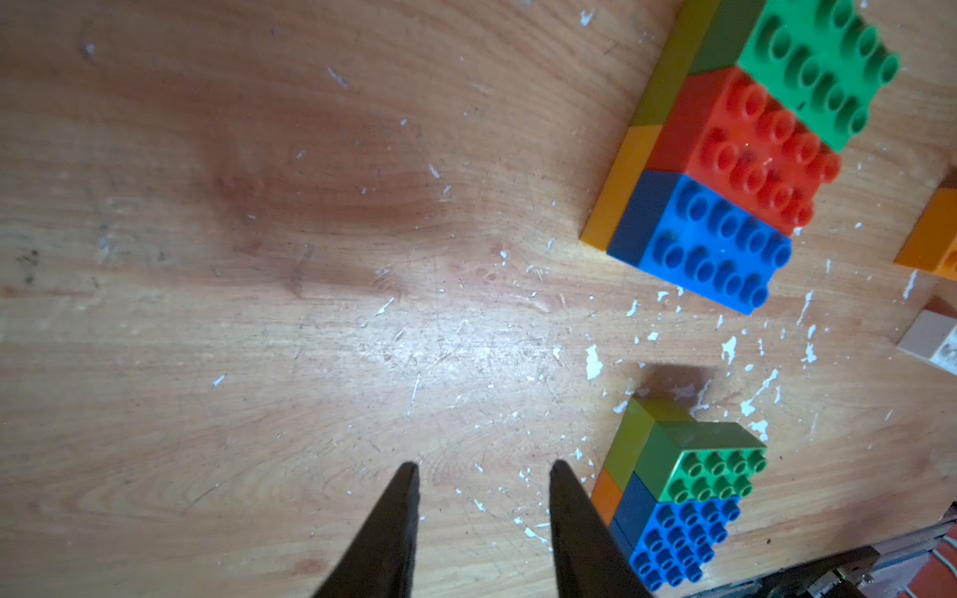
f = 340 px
**Lateral offset, tool tip to the green-blue group at 688,497 (cm)? Count left as positive.**
-10.3

**Is the green-red-blue group at 745,160 found on the right side of the jaws from the camera's view? (Y/N)**
Y

**Along the line the hand is pointing, how far ahead of the fingertips does the green-blue group at 688,497 lie (cm)?**
4.4

**How far must the jaws travel forward to reach the level of the green-red-blue group at 745,160 (cm)?**
5.8

